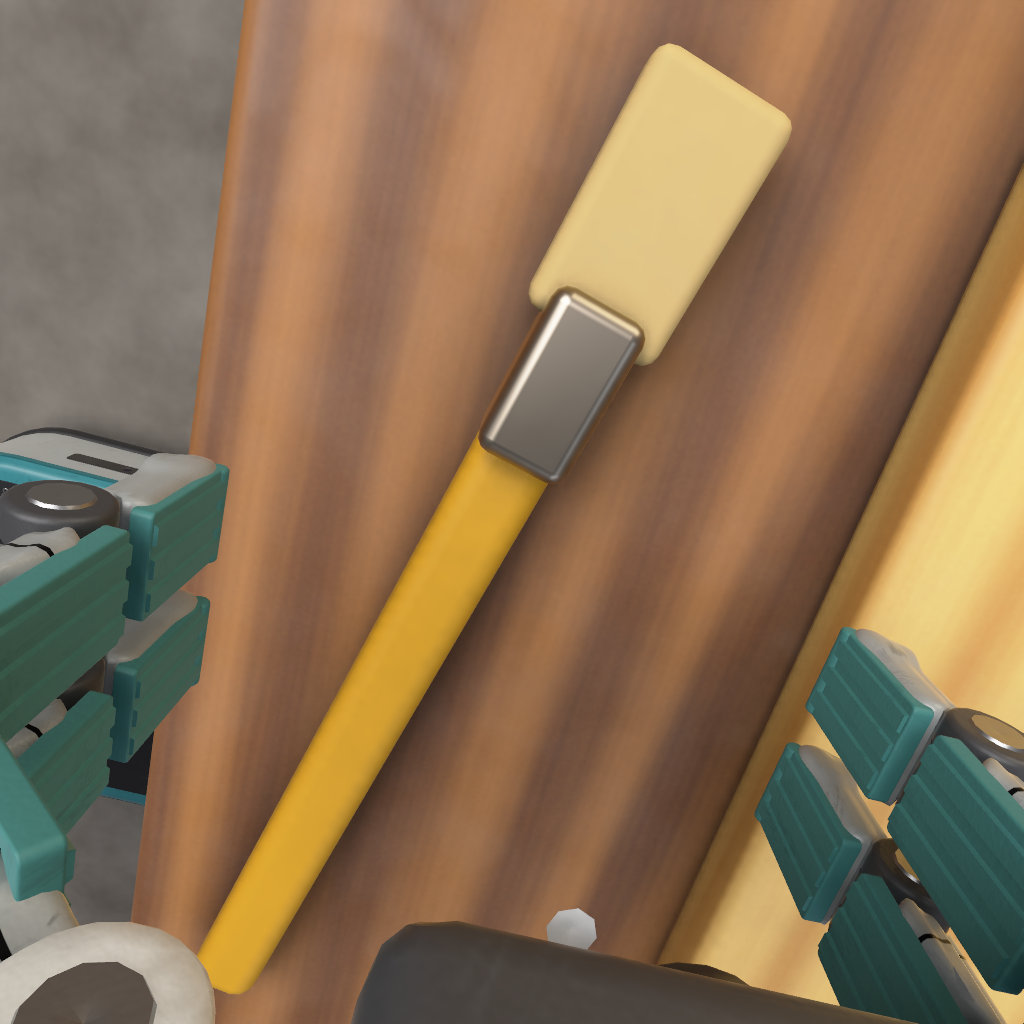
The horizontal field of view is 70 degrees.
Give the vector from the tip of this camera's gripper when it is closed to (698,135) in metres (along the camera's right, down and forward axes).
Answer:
(0.045, -0.120, 0.031)

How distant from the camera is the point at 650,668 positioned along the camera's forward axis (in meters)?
0.257

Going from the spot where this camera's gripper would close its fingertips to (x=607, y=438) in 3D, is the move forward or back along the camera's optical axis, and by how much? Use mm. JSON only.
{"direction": "forward", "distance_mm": 83}

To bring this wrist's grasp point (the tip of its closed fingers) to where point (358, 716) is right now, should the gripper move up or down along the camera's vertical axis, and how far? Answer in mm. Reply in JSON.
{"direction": "down", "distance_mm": 40}

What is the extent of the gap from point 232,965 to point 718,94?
0.334m

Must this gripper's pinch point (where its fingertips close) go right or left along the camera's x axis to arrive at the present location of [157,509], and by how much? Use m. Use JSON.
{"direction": "left", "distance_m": 0.054}

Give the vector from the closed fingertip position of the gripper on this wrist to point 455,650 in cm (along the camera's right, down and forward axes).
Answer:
(-2.0, 2.0, 11.0)

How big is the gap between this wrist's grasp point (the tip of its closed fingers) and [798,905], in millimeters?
70

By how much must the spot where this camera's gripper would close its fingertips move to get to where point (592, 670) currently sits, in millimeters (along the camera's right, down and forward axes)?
(28, 28, 111)

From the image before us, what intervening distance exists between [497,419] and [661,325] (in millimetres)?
50

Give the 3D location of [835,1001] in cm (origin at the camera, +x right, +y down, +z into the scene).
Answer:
(11.8, 17.9, 26.7)

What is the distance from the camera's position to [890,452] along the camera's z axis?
0.754 feet

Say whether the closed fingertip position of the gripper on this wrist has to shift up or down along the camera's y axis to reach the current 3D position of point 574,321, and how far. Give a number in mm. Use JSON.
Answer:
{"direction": "up", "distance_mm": 77}

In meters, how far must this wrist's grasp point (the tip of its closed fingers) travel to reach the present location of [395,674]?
0.101

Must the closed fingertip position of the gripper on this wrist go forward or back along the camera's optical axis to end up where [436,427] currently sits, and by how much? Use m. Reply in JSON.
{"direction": "forward", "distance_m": 0.083}

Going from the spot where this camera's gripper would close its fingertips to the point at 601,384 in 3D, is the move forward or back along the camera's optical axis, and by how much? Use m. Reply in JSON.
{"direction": "forward", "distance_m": 0.046}

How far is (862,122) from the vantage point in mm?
200

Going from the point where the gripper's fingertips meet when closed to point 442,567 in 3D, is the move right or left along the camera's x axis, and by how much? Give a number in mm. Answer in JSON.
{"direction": "left", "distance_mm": 21}

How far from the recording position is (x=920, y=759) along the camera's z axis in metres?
0.112

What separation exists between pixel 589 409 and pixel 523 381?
0.75 inches
